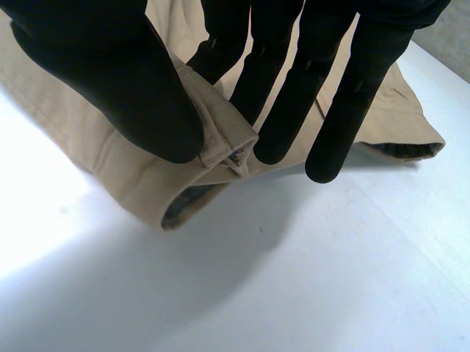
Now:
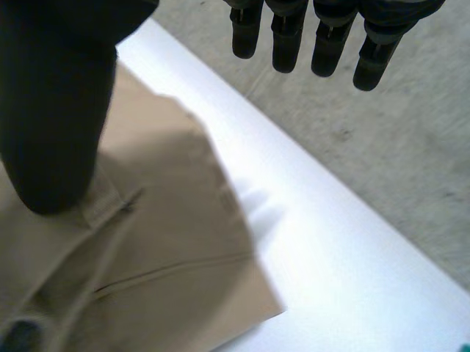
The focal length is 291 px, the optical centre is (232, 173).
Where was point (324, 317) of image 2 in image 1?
out of view
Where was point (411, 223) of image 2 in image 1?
out of view
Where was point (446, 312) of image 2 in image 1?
out of view
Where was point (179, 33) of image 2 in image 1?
out of view
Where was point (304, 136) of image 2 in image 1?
[446, 49]
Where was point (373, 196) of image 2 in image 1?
out of view
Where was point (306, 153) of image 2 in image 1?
[447, 67]
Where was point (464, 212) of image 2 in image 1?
out of view
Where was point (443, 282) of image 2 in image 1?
out of view
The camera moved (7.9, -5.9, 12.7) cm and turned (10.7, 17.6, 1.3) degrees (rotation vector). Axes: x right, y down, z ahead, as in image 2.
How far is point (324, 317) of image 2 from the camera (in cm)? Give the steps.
In image 1: out of view, so can't triangulate
Depth by eye ≈ 24.2 cm
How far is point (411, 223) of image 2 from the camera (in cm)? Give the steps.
In image 1: out of view, so can't triangulate
Depth by eye ≈ 51.5 cm
